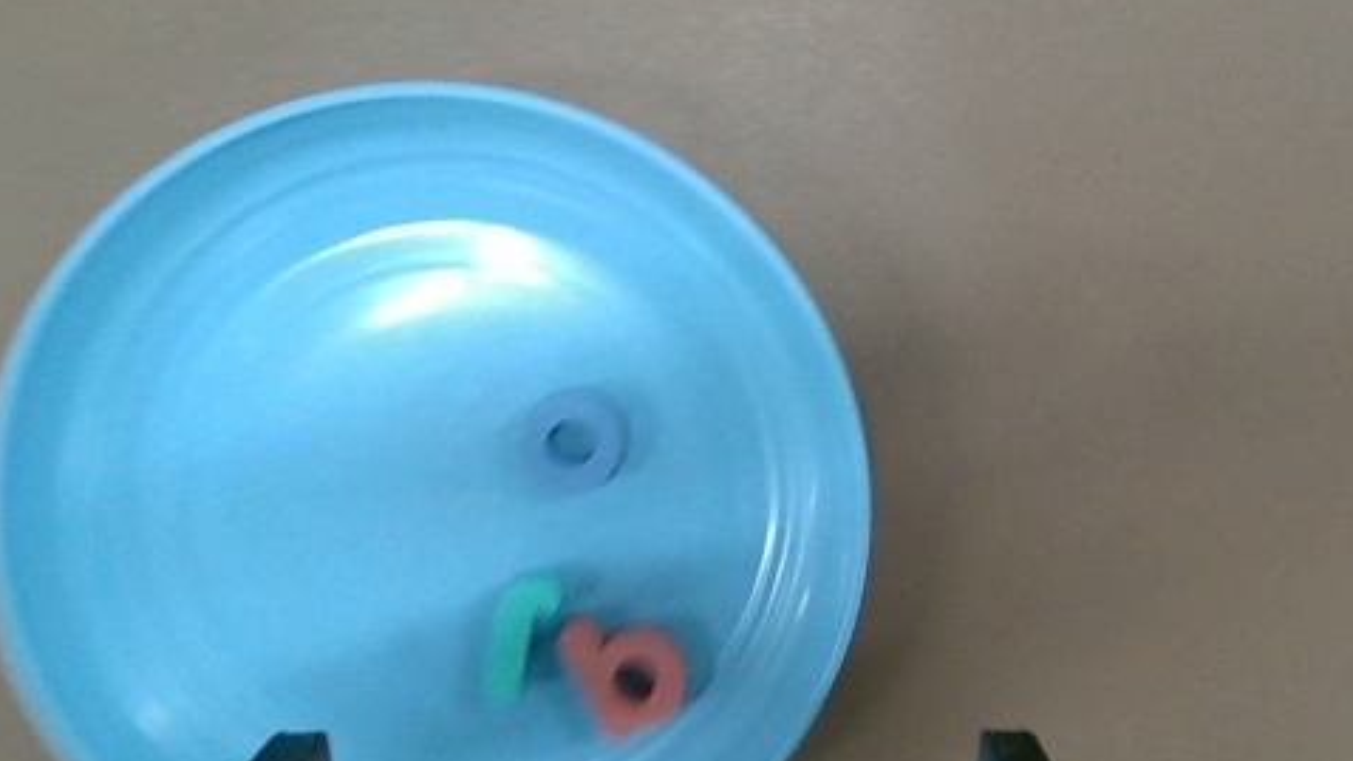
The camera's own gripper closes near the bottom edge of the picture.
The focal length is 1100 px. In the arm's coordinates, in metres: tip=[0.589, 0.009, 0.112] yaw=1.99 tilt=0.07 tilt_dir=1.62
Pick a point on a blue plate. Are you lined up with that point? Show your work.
Blue plate: pixel (270, 496)
Going straight down, the gripper lands at: (657, 545)
Offset right in the picture ~ -0.092 m
Offset up in the picture ~ 0.015 m
Picture right, in the arm's axes = (cos(yaw), sin(yaw)) = (cos(1.99), sin(1.99)) = (-0.407, 0.913)
Picture up, in the arm's axes = (-sin(yaw), cos(yaw)) = (-0.913, -0.407)
Move = offset right * picture right + offset up * picture up = -0.092 * (-0.407, 0.913) + 0.015 * (-0.913, -0.407) = (0.024, -0.090) m
Goal = tip + move = (0.589, 0.009) + (0.024, -0.090) = (0.613, -0.081) m
Distance to move = sqrt(0.024**2 + (-0.090)**2) = 0.093 m
Lined up (within 0.02 m)? 0.093 >= 0.02, so no
